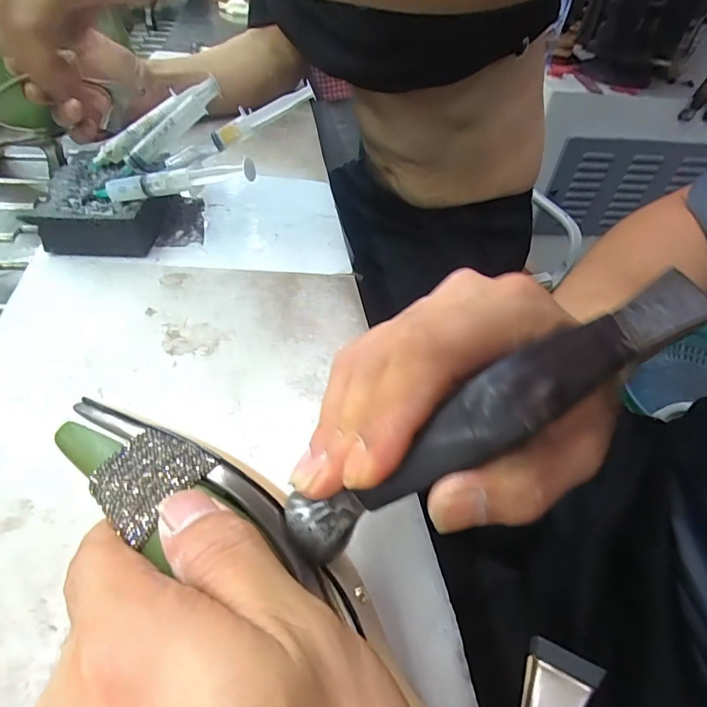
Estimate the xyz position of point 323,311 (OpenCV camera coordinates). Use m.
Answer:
(-0.022, -0.031, 0.342)

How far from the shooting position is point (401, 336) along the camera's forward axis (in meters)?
0.144

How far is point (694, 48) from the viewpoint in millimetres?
1212

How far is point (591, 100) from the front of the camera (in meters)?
1.225

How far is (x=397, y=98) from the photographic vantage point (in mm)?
593

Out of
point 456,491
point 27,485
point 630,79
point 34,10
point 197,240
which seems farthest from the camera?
point 630,79

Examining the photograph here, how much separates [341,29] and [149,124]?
28.6 centimetres

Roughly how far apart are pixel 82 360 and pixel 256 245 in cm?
16.7

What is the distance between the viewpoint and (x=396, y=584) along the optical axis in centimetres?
20.7

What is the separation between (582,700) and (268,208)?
0.415 metres

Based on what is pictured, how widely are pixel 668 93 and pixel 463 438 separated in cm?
160.0

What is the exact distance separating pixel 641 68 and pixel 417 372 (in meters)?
1.542

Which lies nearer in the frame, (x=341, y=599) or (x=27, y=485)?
(x=341, y=599)

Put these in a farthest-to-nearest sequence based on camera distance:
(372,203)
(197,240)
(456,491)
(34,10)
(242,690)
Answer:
(372,203) > (197,240) > (34,10) > (456,491) > (242,690)

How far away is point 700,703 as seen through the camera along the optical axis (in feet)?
0.803

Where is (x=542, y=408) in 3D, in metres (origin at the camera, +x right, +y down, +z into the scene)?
(0.055, 0.016, 0.132)

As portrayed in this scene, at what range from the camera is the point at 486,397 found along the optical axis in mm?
136

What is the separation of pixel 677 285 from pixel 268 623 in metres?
0.179

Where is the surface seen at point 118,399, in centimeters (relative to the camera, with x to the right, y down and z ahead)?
(-14.0, 2.8, 27.1)

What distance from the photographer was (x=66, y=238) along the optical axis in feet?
1.147

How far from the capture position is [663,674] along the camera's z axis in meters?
0.260

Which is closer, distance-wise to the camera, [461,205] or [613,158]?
[461,205]

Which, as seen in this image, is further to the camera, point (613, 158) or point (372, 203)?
point (613, 158)
